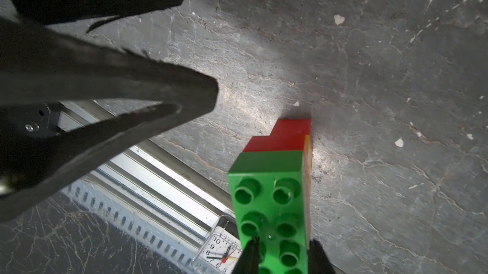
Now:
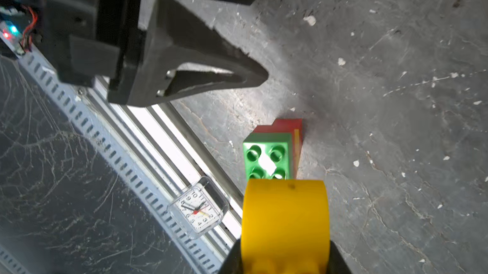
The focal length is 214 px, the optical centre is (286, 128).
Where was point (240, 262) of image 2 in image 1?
on the gripper
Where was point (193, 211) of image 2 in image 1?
[221, 259]
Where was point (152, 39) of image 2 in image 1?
moved
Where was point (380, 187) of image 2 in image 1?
[442, 163]
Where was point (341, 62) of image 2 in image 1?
[338, 20]
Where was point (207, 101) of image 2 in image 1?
[196, 131]
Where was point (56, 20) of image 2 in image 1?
moved
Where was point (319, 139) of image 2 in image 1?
[341, 129]
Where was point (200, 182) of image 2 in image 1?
[219, 224]
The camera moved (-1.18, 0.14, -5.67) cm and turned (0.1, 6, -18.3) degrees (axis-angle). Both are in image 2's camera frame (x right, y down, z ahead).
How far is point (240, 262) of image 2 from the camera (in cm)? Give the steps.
Match in image 1: it moves with the camera, so can't triangulate
Estimated depth: about 7.9 cm
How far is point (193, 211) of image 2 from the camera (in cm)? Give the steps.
Match in image 1: (221, 259)
Lens distortion: small, but non-square pixels can throw off triangulation
Estimated depth: about 28.3 cm
